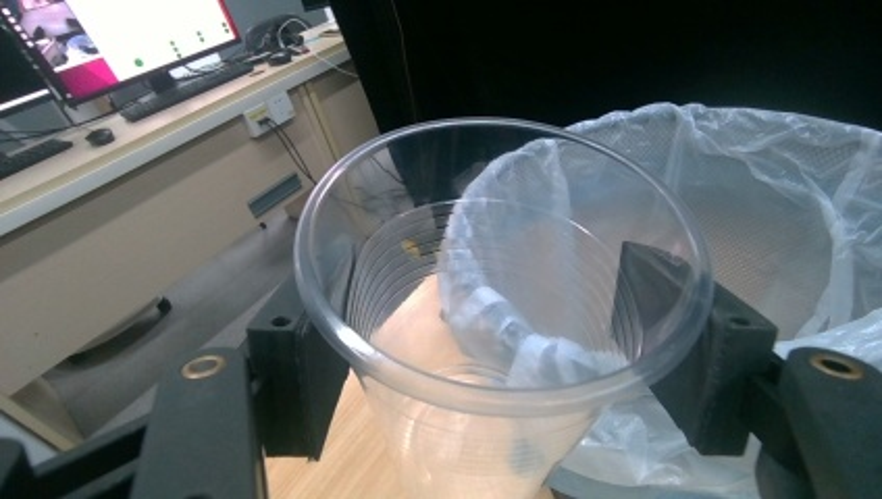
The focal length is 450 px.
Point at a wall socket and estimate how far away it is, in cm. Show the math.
Location: (277, 109)
Opposite edges: (248, 126), (290, 103)
Size in pixels = sqrt((290 - 248)**2 + (126 - 103)**2) = 48 px
True size ~ 16.0 cm
Distance from the camera = focal length * true size / size in pixels = 450 * 16.0 / 48 = 150.0 cm
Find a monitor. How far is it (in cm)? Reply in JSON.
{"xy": [102, 44], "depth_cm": 138.7}
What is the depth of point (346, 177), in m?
0.10
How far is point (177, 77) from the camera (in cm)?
161.3
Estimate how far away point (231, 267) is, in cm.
200.7
